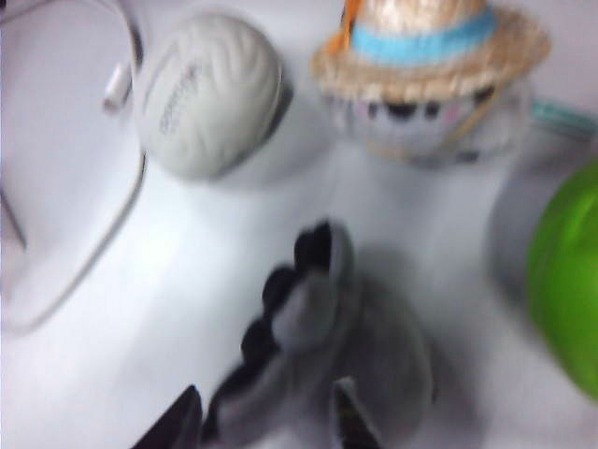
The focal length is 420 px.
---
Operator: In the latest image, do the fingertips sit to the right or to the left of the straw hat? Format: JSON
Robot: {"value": "left"}
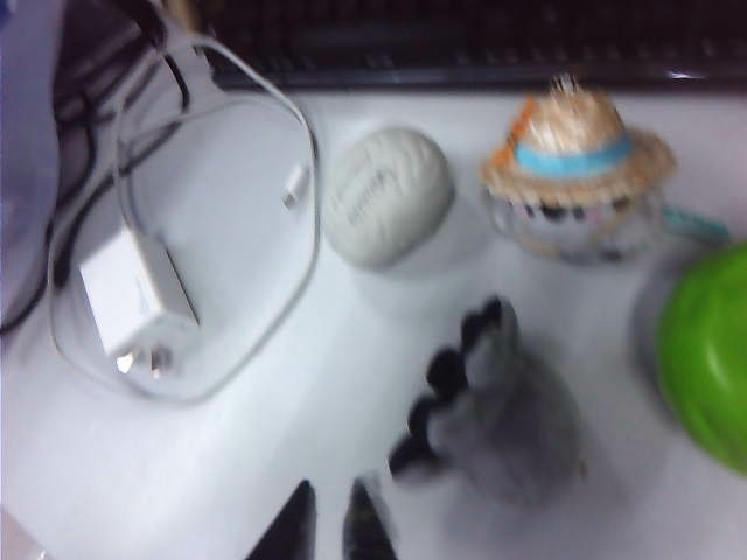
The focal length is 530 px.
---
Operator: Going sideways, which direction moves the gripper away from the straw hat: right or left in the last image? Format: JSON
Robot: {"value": "left"}
